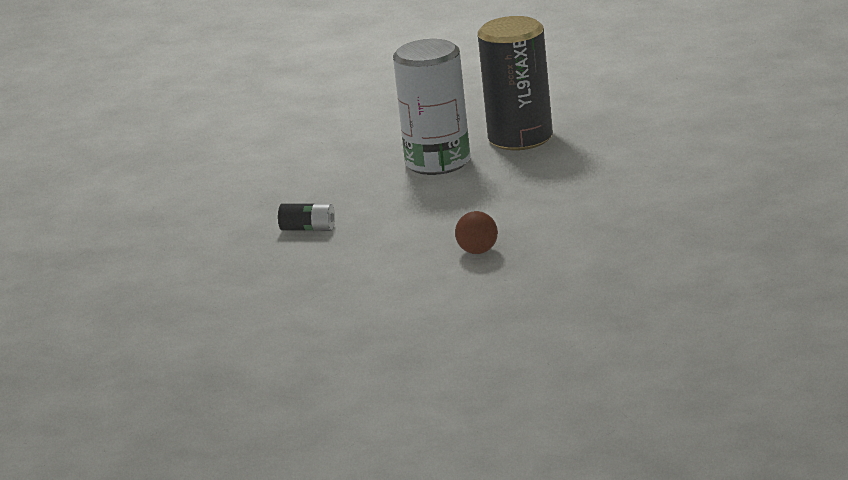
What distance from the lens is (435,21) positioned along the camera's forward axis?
314.5cm

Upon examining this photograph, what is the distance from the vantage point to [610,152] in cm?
275.7

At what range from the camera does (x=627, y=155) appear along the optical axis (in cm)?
274.6

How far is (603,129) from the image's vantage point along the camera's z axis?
9.225 ft

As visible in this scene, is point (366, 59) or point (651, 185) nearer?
point (651, 185)

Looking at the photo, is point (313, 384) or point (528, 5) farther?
point (528, 5)

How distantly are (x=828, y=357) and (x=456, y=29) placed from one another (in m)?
0.913

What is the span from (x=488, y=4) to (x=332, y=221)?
0.608m

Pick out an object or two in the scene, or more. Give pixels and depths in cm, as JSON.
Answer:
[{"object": "battery", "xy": [306, 217], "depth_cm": 264.3}]

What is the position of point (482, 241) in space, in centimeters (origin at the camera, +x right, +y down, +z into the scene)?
(5.4, 0.1, 255.2)

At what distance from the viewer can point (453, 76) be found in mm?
2714

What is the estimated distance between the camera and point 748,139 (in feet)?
9.027

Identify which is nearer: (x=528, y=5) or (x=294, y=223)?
(x=294, y=223)

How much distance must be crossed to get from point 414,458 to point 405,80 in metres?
0.581

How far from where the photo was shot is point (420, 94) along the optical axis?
271.1 centimetres

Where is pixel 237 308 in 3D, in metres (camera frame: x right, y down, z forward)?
(-0.169, 0.062, 2.520)

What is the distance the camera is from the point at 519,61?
107.91 inches

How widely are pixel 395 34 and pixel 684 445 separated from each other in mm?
1020
